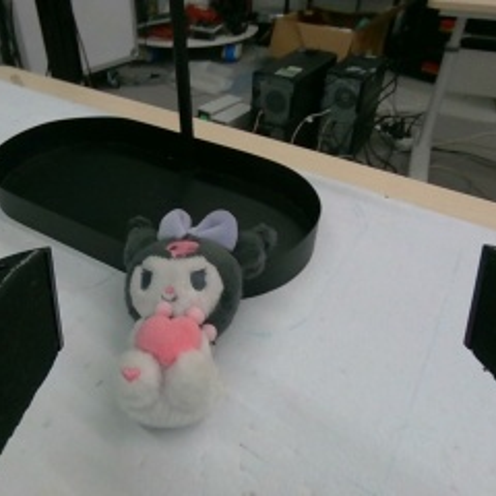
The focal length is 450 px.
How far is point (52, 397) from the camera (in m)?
0.240
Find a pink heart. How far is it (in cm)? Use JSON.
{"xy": [168, 335], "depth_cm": 20.6}
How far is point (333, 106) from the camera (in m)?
1.737
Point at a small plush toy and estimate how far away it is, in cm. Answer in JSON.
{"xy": [191, 263], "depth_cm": 23.3}
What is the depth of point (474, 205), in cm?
39.9
